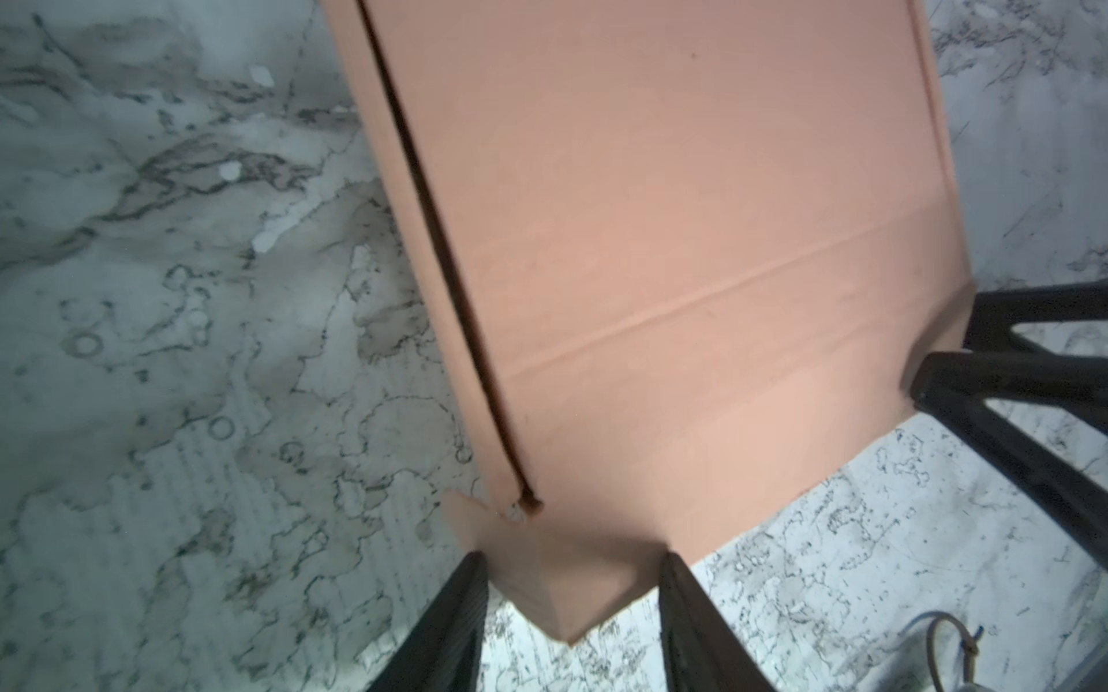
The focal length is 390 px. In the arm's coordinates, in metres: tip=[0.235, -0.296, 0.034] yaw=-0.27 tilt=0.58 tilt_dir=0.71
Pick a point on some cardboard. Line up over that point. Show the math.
Cardboard: pixel (671, 188)
Going straight down, the gripper lands at: (567, 571)
Offset right in the image ≈ 0.015 m
Offset up in the image ≈ 0.082 m
Image right, in the arm's axes = (cos(yaw), sin(yaw)) = (cos(-0.27), sin(-0.27)) = (0.964, -0.267)
Image up, in the arm's axes = (-sin(yaw), cos(yaw)) = (0.267, 0.964)
Move = offset right × image right + offset up × image up = 0.015 × (0.964, -0.267) + 0.082 × (0.267, 0.964) = (0.036, 0.075) m
Target = tip + move = (0.235, -0.296) + (0.036, 0.075) = (0.271, -0.221) m
Length of the move = √(0.036² + 0.075²) = 0.083 m
Already lined up (within 0.02 m)? 0.083 ≥ 0.02, so no
